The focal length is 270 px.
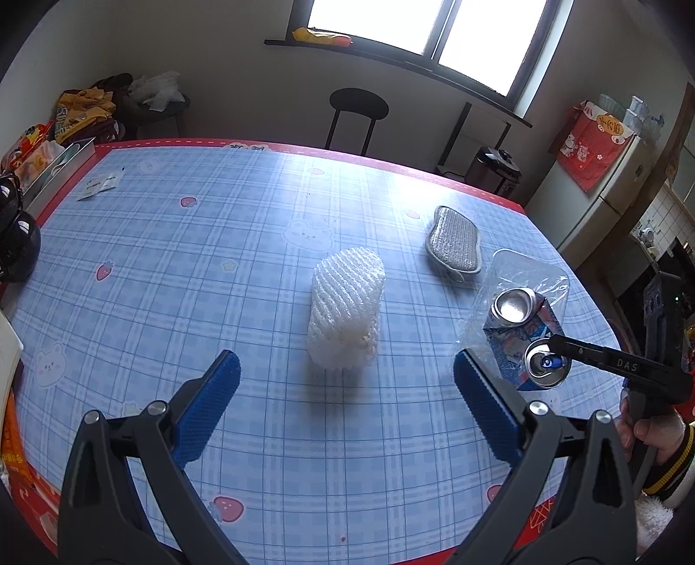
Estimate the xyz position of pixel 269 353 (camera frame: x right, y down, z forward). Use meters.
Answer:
(-0.072, 0.068, 0.233)

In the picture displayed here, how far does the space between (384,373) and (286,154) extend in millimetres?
426

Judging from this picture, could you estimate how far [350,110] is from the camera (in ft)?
3.101

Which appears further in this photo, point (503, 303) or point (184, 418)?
point (503, 303)

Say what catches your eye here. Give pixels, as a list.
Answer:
- white foam fruit net (348,313)

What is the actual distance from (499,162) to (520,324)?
3.800 feet

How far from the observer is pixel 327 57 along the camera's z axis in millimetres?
853

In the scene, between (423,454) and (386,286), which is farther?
(386,286)

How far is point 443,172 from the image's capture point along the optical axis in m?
1.393

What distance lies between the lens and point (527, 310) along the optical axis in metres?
0.245

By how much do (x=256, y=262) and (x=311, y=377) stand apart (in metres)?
0.144

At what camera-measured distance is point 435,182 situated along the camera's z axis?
538 millimetres

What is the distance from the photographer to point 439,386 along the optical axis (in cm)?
25.1

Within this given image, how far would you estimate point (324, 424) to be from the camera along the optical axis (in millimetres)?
204

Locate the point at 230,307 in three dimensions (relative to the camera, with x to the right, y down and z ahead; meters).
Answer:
(-0.119, 0.029, 0.250)

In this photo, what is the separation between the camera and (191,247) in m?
0.283

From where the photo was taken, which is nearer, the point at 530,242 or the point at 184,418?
the point at 184,418

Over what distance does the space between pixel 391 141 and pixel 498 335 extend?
128.3 cm
